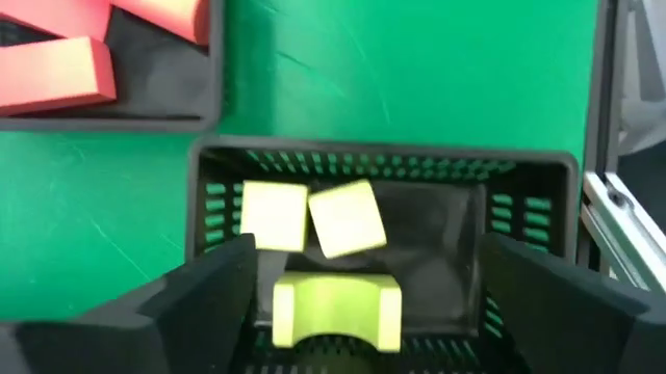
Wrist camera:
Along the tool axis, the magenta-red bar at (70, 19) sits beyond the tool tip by 0.110 meters.
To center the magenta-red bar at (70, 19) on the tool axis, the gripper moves 0.158 meters to the left and 0.082 meters up.
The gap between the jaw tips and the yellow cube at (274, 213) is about 0.079 meters.
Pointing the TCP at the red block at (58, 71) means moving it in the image up.
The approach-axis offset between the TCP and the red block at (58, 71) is 0.101 meters.
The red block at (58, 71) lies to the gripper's left.
